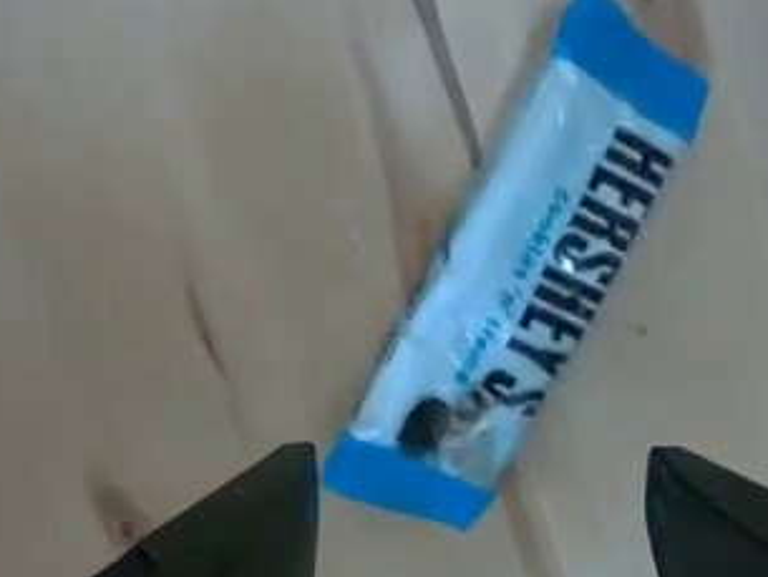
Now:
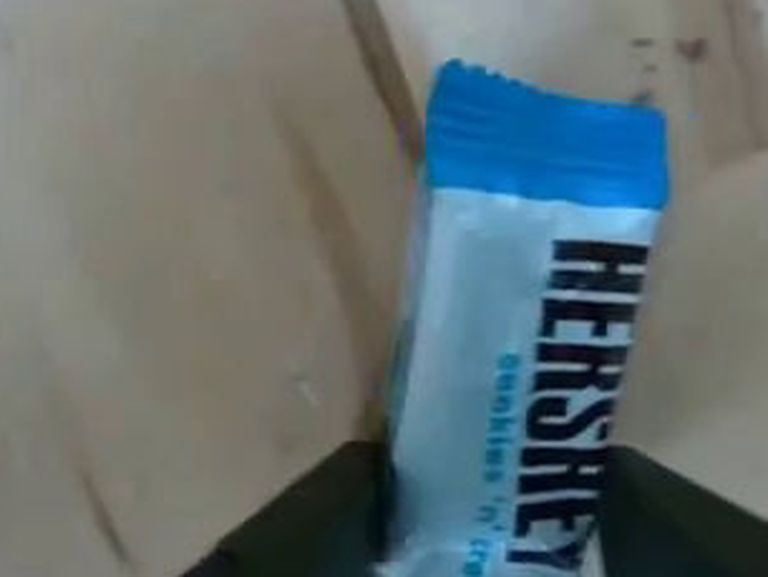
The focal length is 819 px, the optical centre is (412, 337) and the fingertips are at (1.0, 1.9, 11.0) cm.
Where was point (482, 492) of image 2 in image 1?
[509, 281]
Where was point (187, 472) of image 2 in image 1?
[270, 298]
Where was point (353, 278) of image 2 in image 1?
[398, 187]
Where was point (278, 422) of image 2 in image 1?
[339, 264]
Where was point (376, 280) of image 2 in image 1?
[414, 191]
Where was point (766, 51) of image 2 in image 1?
out of view
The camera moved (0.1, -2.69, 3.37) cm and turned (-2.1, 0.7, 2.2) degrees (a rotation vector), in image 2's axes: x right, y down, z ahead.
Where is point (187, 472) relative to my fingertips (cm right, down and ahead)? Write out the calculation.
Same point in image 1: (270, 298)
Lens distortion: small
Without the rotation = (270, 298) rotated by (2.1, -0.7, -2.2) degrees = (257, 273)
Shift in y = 273 − 472 = -199 px
Pixels from centre = 273 − 337 = -64 px
Depth = (focal length × move down − pixels from centre × move ahead) ÷ shift = (819 × (-2.69) − (-64) × 3.37) ÷ (-199) = (-2203.11 − (-215.68)) ÷ (-199) = -1987.43 ÷ (-199) = 10.0 cm
Right of the camera = (x − centre x) × depth ÷ focal length = (187 − 412) × 10.0 ÷ 819 = -2.7 cm
Down from the camera = (y − centre y) × depth ÷ focal length = (472 − 337) × 10.0 ÷ 819 = 1.6 cm
Offset = (right, down, depth) − fingertips = (-2.7, 1.6, 10.0) − (1.0, 1.9, 11.0) = (-3.7, -0.3, -1.0) cm
If I closed now, would that point be between the fingertips? maybe
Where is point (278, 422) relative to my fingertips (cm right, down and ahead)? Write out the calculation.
Same point in image 1: (339, 264)
Lens distortion: small
Without the rotation = (339, 264) rotated by (2.1, -0.7, -2.2) degrees = (325, 237)
Shift in y = 237 − 422 = -185 px
Pixels from centre = 237 − 337 = -100 px
Depth = (focal length × move down − pixels from centre × move ahead) ÷ shift = (819 × (-2.69) − (-100) × 3.37) ÷ (-185) = (-2203.11 − (-337)) ÷ (-185) = -1866.11 ÷ (-185) = 10.1 cm
Right of the camera = (x − centre x) × depth ÷ focal length = (278 − 412) × 10.1 ÷ 819 = -1.7 cm
Down from the camera = (y − centre y) × depth ÷ focal length = (422 − 337) × 10.1 ÷ 819 = 1.0 cm
Offset = (right, down, depth) − fingertips = (-1.7, 1.0, 10.1) − (1.0, 1.9, 11.0) = (-2.7, -0.9, -0.9) cm
If I closed now, would that point be between the fingertips? maybe
